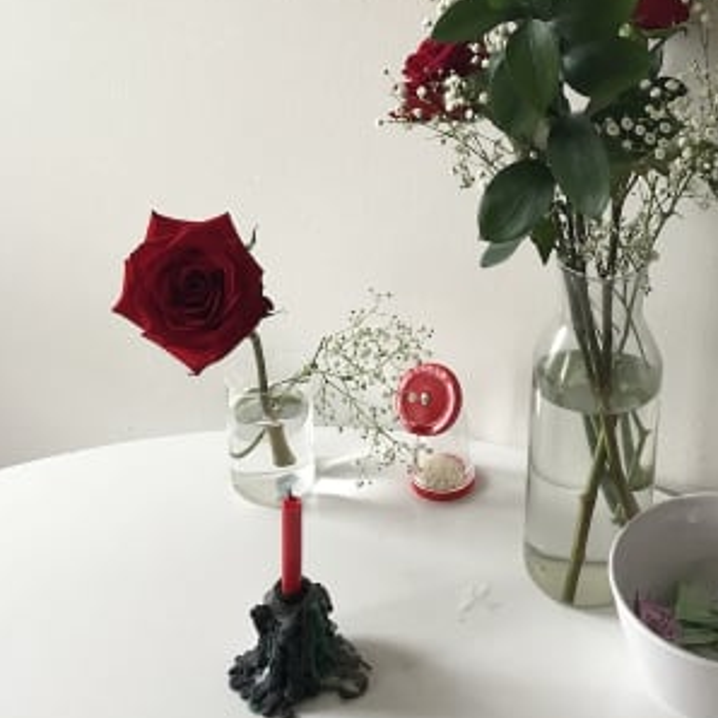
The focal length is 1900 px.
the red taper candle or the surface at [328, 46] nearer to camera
red taper candle
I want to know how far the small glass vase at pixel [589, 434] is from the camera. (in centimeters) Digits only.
101.7
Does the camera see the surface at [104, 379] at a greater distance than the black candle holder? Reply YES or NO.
YES
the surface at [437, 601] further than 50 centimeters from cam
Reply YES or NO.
YES
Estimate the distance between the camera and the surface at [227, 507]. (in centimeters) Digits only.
110.7
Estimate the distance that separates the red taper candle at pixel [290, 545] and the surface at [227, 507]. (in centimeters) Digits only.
14.9
